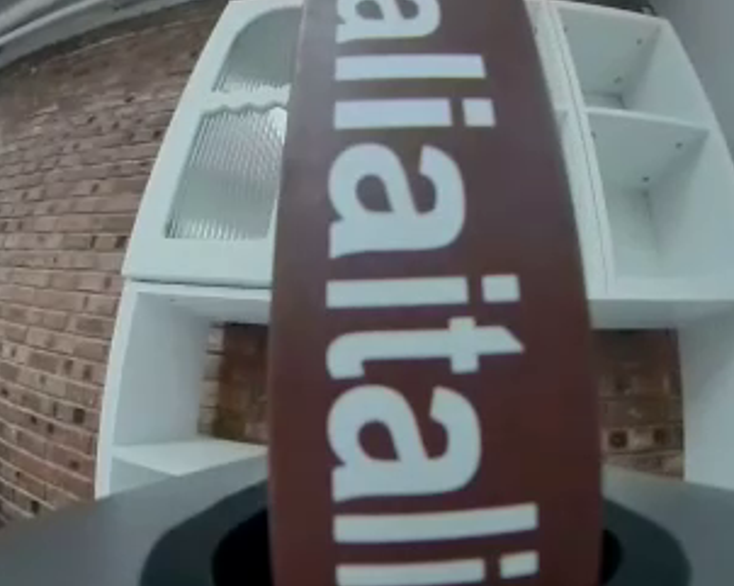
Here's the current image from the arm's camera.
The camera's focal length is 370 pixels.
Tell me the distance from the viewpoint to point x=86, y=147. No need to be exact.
107 centimeters

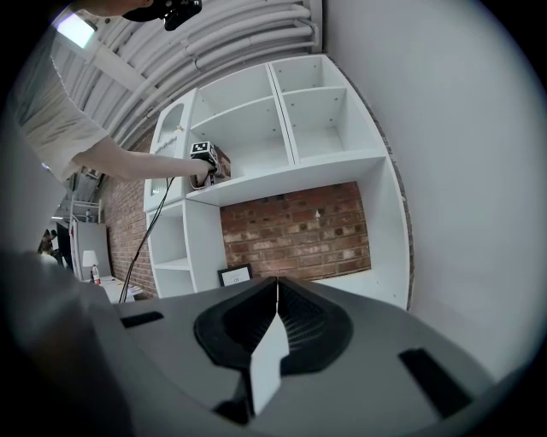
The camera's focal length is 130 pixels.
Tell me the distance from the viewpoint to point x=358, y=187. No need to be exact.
53 centimeters

